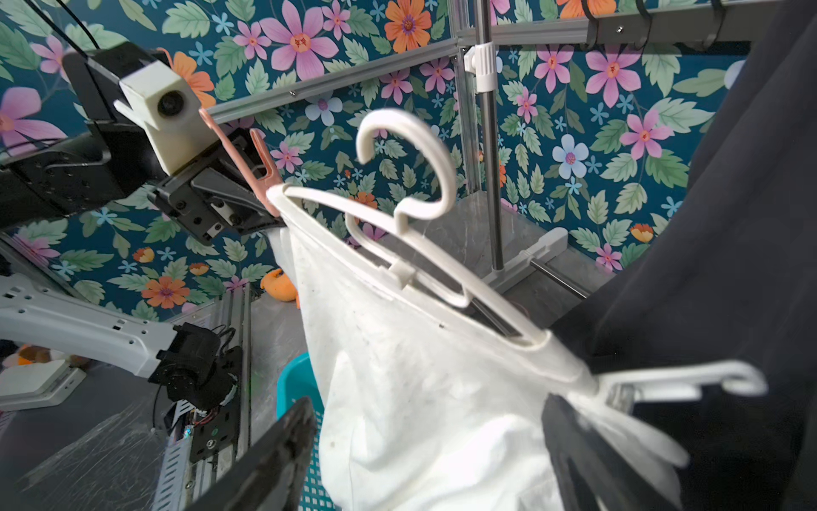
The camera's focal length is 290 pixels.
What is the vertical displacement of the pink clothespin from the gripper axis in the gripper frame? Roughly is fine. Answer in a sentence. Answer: Measured in the wrist cam image, the pink clothespin's vertical distance from the end effector's aim line is 3 cm up.
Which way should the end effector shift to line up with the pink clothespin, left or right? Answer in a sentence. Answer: To bring the tool in line with the pink clothespin, nudge it left.
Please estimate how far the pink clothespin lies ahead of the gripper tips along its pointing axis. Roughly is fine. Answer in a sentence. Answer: To be level with the pink clothespin, the gripper must still advance 15 cm.
